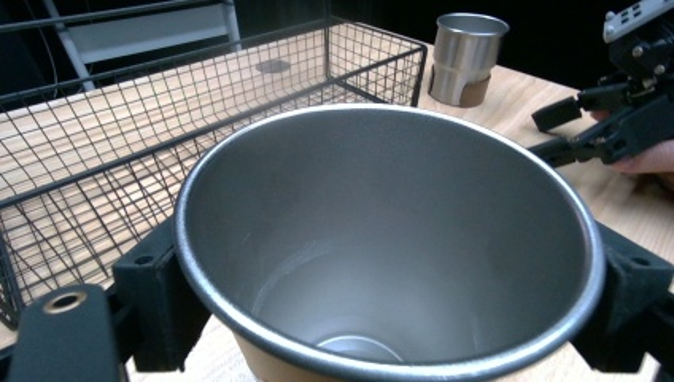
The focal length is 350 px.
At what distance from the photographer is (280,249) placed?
10.4 cm

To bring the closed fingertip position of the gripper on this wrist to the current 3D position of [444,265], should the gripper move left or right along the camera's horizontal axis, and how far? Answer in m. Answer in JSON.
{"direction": "right", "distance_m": 0.022}

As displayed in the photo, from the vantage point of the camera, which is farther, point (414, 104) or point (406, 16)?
point (406, 16)

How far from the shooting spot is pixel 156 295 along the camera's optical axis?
63 millimetres

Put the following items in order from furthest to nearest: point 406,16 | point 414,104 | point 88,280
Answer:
point 406,16
point 414,104
point 88,280

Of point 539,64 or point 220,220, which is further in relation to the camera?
point 539,64

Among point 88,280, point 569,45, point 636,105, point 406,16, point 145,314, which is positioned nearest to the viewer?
point 145,314

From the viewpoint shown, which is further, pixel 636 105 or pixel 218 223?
pixel 636 105

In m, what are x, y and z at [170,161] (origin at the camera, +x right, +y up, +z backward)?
(-0.151, 0.027, -0.315)

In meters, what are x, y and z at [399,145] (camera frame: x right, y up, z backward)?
(0.018, 0.013, -0.096)

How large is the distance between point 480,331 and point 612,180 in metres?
0.31

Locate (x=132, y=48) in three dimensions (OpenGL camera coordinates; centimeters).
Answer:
(-93.9, 65.6, -158.1)

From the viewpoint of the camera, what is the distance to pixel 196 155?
32.2 cm

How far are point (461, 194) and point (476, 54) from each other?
0.33 metres

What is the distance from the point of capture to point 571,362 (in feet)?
0.61

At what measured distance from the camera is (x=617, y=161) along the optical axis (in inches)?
10.30

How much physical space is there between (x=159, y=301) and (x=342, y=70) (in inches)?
18.28

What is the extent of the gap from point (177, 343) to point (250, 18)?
237.1cm

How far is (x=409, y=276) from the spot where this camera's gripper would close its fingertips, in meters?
0.03

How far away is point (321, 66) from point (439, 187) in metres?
0.44

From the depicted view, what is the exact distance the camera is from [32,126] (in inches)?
14.08

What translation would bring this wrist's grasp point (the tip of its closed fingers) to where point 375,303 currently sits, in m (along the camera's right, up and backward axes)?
(0.006, -0.039, -0.026)

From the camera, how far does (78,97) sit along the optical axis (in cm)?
40.9

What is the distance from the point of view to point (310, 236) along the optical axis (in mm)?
112

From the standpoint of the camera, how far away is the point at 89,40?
1463 millimetres

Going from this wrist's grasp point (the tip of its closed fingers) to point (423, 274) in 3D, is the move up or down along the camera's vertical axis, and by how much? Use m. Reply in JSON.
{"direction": "down", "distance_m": 0.021}

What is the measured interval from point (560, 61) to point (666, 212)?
3.292 feet
